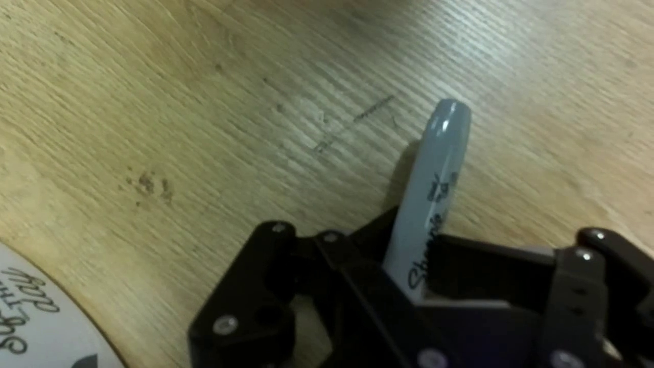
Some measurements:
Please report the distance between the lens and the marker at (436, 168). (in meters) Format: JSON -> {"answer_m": 0.138}
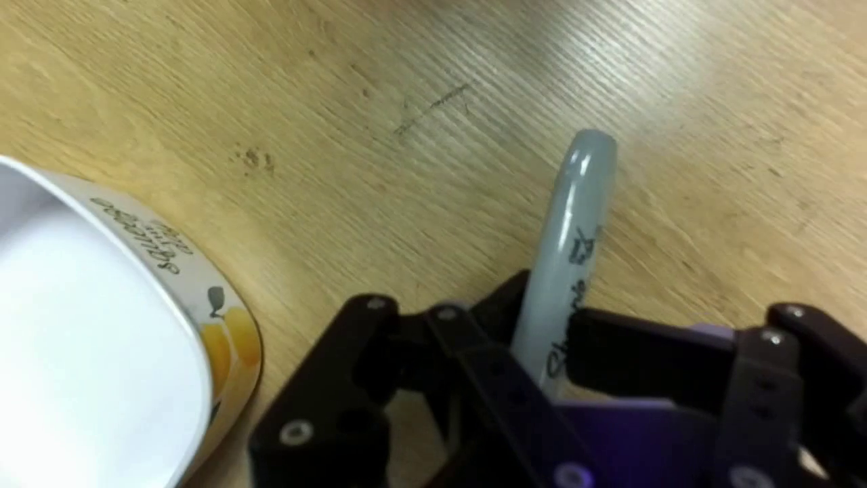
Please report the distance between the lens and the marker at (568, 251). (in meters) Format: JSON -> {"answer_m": 0.138}
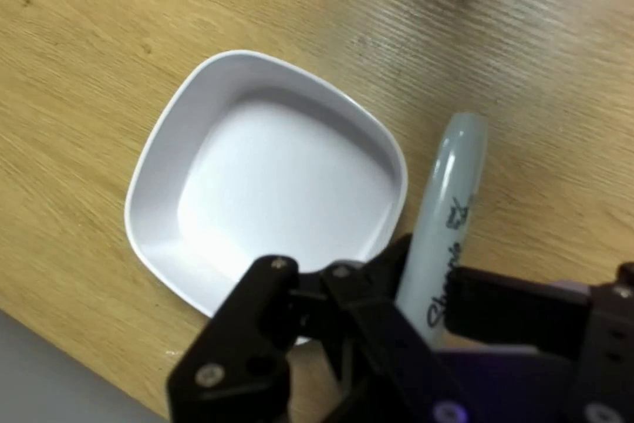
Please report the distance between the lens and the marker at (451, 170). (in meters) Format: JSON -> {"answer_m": 0.141}
